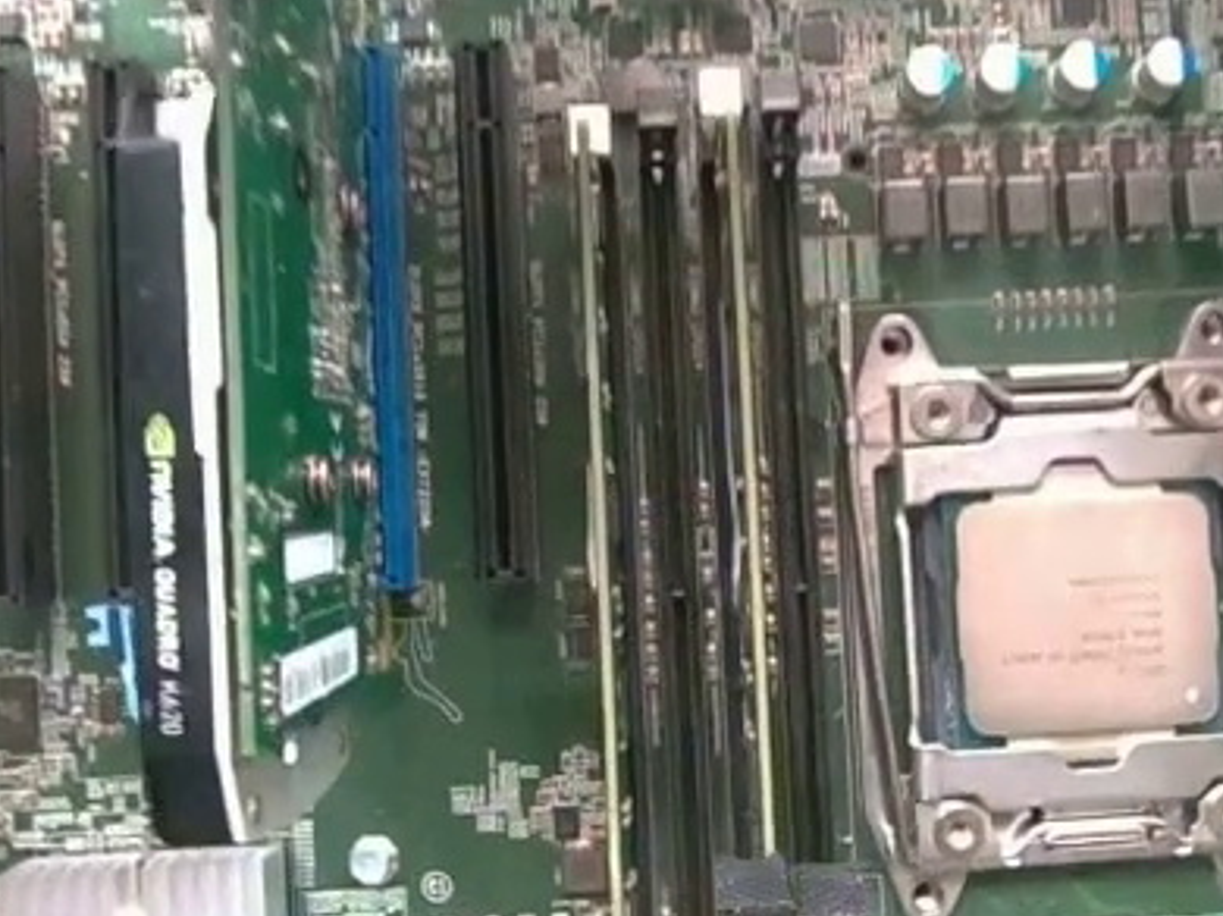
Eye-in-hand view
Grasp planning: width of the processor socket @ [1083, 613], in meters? Approximately 0.043 m.
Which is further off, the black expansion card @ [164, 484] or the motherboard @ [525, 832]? The motherboard is further.
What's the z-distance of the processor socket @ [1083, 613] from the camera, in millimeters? Its depth is about 206 mm.
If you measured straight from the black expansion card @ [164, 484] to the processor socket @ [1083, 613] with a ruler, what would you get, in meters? Straight line: 0.142 m.
